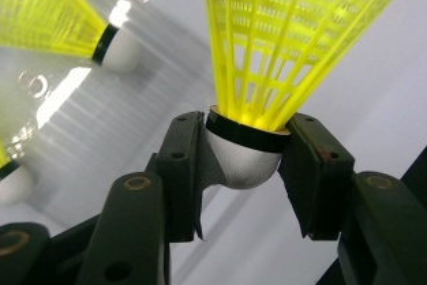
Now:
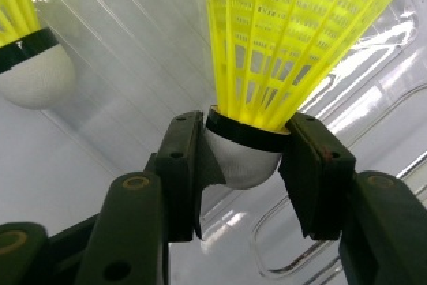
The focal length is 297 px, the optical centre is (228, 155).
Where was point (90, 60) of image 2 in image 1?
[44, 169]
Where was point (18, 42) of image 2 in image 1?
out of view
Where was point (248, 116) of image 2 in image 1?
moved
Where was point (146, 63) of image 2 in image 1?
[77, 163]
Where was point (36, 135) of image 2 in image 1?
[18, 219]
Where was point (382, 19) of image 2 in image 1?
hidden
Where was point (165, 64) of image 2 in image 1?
[88, 162]
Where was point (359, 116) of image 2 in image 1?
hidden
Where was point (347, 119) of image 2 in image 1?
hidden
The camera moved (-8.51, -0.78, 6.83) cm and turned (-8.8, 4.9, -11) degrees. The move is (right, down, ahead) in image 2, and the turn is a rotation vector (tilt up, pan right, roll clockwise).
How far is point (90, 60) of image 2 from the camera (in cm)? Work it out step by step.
Same point in image 1: (44, 169)
Lens distortion: small
Without the rotation = (44, 169) rotated by (8.8, -4.9, 11) degrees = (9, 82)
Shift in x = 9 - 90 = -81 px
Pixels from centre = 9 - 228 = -219 px
Depth = (focal length · move right - pixels from centre · move ahead) / shift = (297 · (-8.51) - (-219) · 6.83) / (-81) = (-2527.47 - (-1495.77)) / (-81) = -1031.7 / (-81) = 12.7 cm
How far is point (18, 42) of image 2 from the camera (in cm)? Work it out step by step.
Same point in image 1: out of view, so can't triangulate
Depth ≈ 9.3 cm
